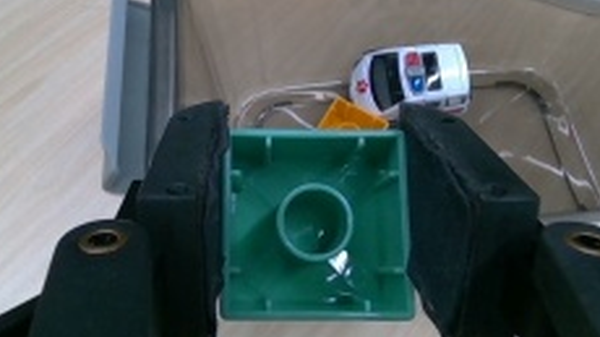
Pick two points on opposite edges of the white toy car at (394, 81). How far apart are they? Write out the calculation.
True size ≈ 6.2 cm
Endpoints: (350, 83), (467, 78)
Size in the image = sqrt((467 - 350)^2 + (83 - 78)^2) = 117 px
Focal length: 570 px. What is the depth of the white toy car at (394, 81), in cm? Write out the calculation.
Depth = focal length * true size / size in the image = 570 * 6.2 / 117 = 30.2 cm
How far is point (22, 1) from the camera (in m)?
0.40
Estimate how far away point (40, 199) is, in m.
0.32
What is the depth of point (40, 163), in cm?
33.3
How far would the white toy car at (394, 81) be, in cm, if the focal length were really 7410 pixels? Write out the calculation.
Depth = focal length * true size / size in the image = 7410 * 6.2 / 117 = 392.7 cm
